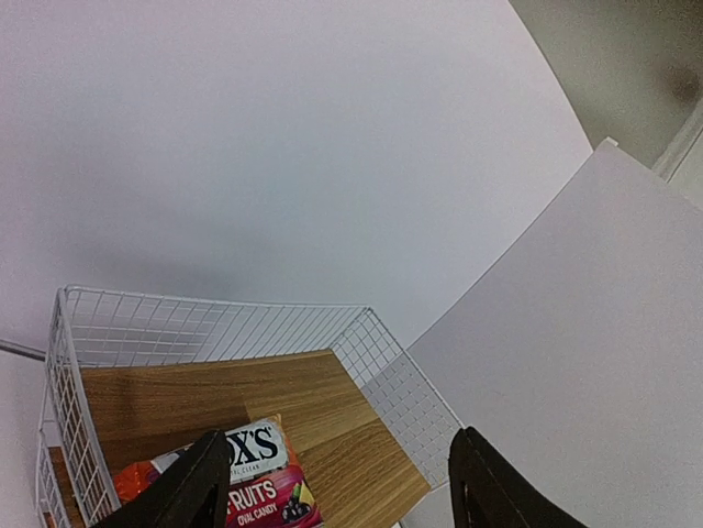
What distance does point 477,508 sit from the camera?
7.4 centimetres

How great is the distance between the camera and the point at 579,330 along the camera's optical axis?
0.658 meters

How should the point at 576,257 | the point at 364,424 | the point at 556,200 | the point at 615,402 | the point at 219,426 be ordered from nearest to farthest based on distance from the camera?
the point at 219,426 < the point at 364,424 < the point at 615,402 < the point at 576,257 < the point at 556,200

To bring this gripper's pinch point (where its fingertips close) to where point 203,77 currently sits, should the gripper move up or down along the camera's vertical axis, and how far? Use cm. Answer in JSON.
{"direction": "up", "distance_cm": 26.6}

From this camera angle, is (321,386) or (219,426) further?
(321,386)

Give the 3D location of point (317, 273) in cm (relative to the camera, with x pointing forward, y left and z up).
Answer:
(66.4, 4.0, -2.7)

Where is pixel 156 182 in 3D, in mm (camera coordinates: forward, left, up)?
(449, 244, 101)

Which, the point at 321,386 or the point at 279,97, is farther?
the point at 279,97

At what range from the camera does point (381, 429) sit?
0.355 metres

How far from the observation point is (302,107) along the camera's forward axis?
1.499 feet

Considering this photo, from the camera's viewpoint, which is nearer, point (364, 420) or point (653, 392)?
point (364, 420)

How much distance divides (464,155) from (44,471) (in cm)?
69.8

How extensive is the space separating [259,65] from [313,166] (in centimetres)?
16.7

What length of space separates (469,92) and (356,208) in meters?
0.261

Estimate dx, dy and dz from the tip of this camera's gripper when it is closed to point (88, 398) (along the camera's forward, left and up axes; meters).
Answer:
(0.093, 0.157, -0.035)

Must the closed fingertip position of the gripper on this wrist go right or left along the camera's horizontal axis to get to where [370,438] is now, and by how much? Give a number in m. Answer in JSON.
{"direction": "right", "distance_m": 0.029}

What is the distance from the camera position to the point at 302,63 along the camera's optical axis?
41.8cm

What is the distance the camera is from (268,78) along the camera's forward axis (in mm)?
417

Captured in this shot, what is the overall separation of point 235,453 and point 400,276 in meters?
0.602

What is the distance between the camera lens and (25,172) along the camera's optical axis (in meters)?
0.361

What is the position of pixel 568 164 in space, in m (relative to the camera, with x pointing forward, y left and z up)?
(0.721, -0.514, 0.211)

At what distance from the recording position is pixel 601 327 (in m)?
0.625

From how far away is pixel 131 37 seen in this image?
0.323 meters

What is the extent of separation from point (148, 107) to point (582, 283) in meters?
0.834

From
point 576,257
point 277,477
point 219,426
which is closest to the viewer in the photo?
point 277,477

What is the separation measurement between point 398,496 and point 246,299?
0.439 metres

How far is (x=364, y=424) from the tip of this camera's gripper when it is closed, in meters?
0.279
